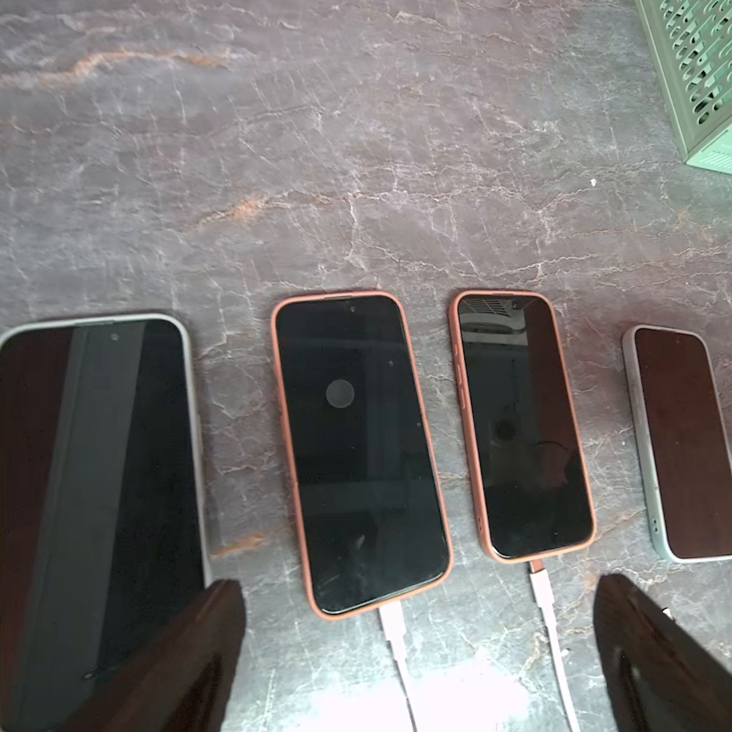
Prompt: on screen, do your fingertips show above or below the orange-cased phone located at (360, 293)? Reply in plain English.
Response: In the camera image, the fingertips are below the orange-cased phone located at (360, 293).

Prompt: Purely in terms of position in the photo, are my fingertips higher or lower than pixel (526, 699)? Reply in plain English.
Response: In the photo, the fingertips appear higher than pixel (526, 699).

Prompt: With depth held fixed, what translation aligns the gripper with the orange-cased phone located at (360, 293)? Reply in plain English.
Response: Needs 34 millimeters left and 15 millimeters up to point at the orange-cased phone located at (360, 293).

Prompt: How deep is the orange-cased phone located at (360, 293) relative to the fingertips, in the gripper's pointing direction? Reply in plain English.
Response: Still 163 millimeters.

